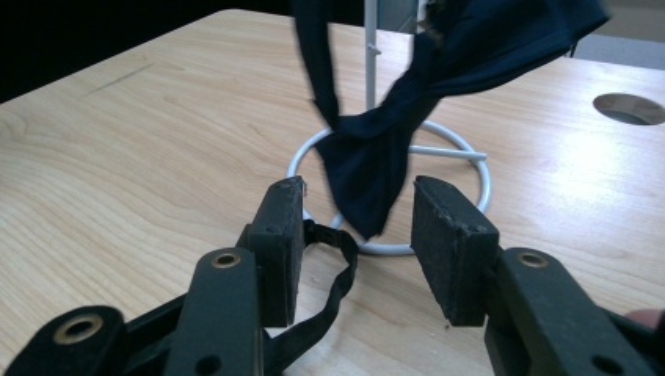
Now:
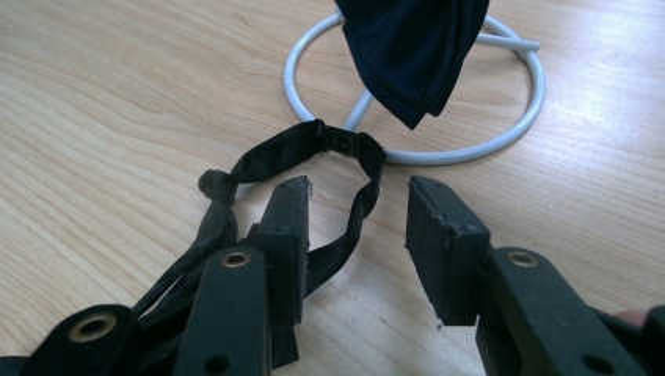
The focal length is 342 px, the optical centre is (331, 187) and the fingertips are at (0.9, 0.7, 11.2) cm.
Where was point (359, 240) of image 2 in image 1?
[338, 313]
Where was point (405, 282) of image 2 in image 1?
[375, 352]
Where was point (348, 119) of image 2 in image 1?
[332, 222]
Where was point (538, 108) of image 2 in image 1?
[486, 205]
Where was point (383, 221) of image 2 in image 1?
[359, 301]
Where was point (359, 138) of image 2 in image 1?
[340, 234]
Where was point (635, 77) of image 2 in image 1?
[562, 181]
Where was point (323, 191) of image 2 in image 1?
[314, 276]
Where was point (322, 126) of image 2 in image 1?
[313, 224]
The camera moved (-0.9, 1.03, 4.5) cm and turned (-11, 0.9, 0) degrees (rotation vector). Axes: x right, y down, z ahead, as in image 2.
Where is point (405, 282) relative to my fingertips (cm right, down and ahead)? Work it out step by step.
In image 1: (375, 352)
Lens distortion: small
Without the rotation = (375, 352) rotated by (11, -0.9, 0) degrees = (367, 277)
Shift in x = 367 - 405 = -38 px
Pixels from centre = 367 - 331 = 36 px
Depth = (focal length * move right - pixels from centre * move ahead) / shift = (342 * (-0.9) - 36 * 4.5) / (-38) = (-307.8 - 162) / (-38) = -469.8 / (-38) = 12.4 cm
Right of the camera = (x - centre x) * depth / focal length = (405 - 331) * 12.4 / 342 = 2.7 cm
Down from the camera = (y - centre y) * depth / focal length = (282 - 187) * 12.4 / 342 = 3.4 cm
Offset = (right, down, depth) - fingertips = (2.7, 3.4, 12.4) - (0.9, 0.7, 11.2) = (1.8, 2.7, 1.2) cm
Would closing now pinch that exact spot? no
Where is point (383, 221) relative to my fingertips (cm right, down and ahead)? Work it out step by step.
In image 1: (359, 301)
Lens distortion: small
Without the rotation = (359, 301) rotated by (11, -0.9, 0) degrees = (352, 232)
Shift in x = 352 - 383 = -31 px
Pixels from centre = 352 - 331 = 21 px
Depth = (focal length * move right - pixels from centre * move ahead) / shift = (342 * (-0.9) - 21 * 4.5) / (-31) = (-307.8 - 94.5) / (-31) = -402.3 / (-31) = 13.0 cm
Right of the camera = (x - centre x) * depth / focal length = (383 - 331) * 13.0 / 342 = 2.0 cm
Down from the camera = (y - centre y) * depth / focal length = (221 - 187) * 13.0 / 342 = 1.3 cm
Offset = (right, down, depth) - fingertips = (2.0, 1.3, 13.0) - (0.9, 0.7, 11.2) = (1.1, 0.6, 1.8) cm
Would closing now pinch that exact spot? maybe
